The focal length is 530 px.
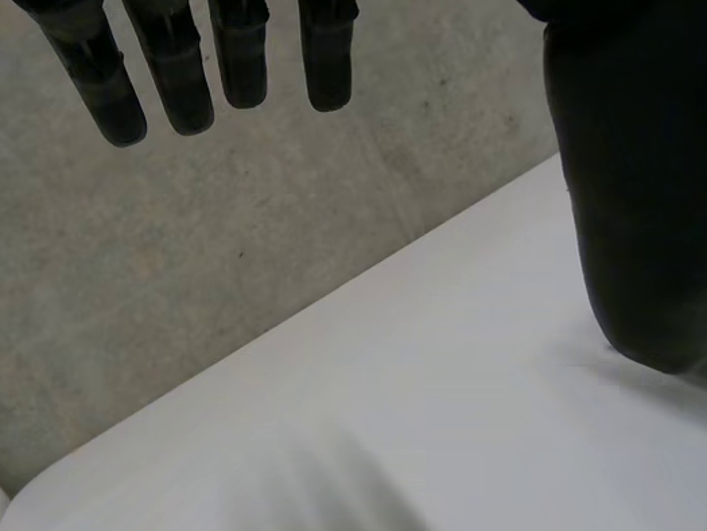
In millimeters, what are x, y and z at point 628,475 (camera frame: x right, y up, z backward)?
(131, -100, -254)

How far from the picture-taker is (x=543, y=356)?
0.366 meters

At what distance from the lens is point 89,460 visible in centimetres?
54.9

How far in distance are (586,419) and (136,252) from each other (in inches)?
19.43

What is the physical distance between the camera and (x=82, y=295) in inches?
22.99

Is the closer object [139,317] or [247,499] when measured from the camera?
[247,499]

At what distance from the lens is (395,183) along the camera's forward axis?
0.699 meters

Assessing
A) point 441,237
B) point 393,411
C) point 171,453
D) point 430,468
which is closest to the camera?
point 430,468

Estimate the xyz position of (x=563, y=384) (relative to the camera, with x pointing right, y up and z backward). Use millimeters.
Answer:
(130, -74, -331)

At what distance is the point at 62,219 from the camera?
1.862 ft

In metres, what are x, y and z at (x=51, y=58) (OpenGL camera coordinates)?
(-0.319, 0.219, -0.545)

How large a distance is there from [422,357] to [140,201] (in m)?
0.368

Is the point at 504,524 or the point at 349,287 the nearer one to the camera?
the point at 504,524

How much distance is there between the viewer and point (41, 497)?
51.9 cm

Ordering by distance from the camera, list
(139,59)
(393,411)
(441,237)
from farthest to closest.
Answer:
(441,237) → (139,59) → (393,411)

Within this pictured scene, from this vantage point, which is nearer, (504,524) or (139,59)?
(504,524)

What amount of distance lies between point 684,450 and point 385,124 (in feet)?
1.716

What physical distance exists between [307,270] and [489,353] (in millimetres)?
322

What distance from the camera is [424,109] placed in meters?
0.701

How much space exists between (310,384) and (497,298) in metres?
0.184

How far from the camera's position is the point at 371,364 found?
0.464 m

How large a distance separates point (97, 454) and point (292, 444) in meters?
0.281

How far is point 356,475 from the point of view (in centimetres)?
33.7
